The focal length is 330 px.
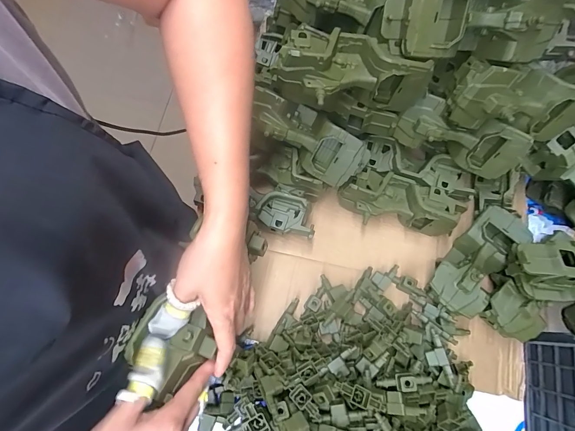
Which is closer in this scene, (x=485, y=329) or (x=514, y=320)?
(x=514, y=320)

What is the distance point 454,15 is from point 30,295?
44.9cm

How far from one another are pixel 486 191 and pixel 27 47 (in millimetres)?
552

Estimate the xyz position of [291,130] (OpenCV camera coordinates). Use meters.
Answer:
(0.006, -0.114, 0.437)

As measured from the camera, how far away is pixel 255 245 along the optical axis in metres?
0.350

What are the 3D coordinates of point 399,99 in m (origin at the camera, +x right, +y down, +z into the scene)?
(0.140, -0.144, 0.406)

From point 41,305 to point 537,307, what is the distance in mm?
524

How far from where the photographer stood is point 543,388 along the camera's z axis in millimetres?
433

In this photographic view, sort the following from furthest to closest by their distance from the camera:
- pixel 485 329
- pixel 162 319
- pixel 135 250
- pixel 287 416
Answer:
pixel 485 329
pixel 287 416
pixel 162 319
pixel 135 250

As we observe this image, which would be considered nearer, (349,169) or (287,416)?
(287,416)

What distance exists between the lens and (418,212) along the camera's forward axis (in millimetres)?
471

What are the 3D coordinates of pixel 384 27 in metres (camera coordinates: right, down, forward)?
(0.113, -0.220, 0.381)

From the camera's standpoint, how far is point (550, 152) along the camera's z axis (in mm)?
470

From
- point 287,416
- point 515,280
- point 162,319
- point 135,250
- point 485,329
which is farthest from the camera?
point 485,329

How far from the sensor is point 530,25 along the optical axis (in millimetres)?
338

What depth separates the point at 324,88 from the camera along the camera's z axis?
1.226ft

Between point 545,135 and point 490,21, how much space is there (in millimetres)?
183

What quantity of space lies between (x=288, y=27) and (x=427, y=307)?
47.1 centimetres

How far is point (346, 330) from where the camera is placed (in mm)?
453

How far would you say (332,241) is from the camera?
522 millimetres

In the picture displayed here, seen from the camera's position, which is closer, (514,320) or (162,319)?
(162,319)

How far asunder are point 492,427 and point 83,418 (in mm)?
502

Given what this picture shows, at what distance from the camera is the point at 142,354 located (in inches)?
10.53
